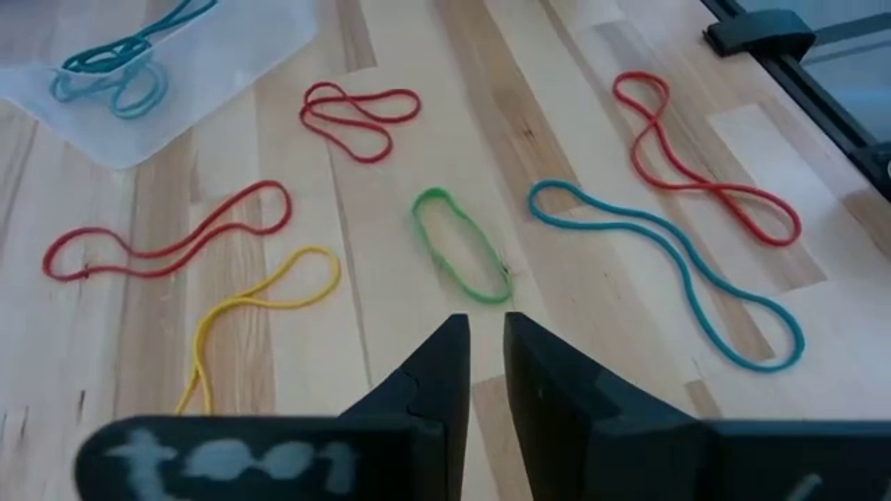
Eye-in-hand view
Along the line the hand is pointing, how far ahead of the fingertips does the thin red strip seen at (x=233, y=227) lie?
14.9 centimetres
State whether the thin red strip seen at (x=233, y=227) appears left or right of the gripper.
left
